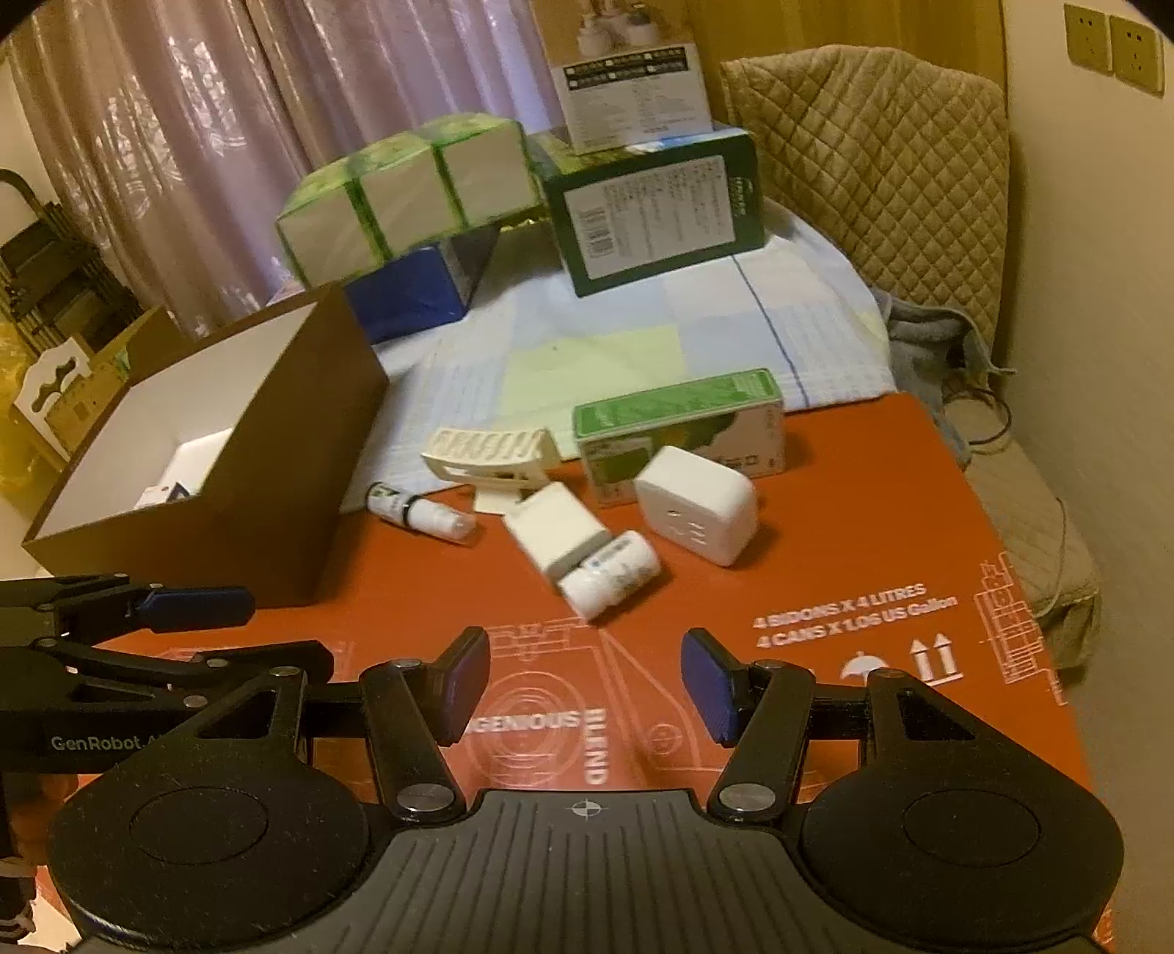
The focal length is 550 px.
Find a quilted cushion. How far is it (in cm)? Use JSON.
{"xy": [886, 147], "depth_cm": 50.7}
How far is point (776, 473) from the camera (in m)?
0.31
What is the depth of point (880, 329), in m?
0.40
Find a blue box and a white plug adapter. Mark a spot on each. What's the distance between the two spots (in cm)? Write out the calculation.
Blue box: pixel (422, 289), depth ≈ 50.7 cm
White plug adapter: pixel (695, 501), depth ≈ 25.6 cm
Gap in the image plane ≈ 30.7 cm
Depth gap = 50.7 - 25.6 = 25.1 cm
Total distance = sqrt(gap in the image plane^2 + depth gap^2) = sqrt(30.7^2 + 25.1^2) = 39.7 cm
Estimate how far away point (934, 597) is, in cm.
23.6
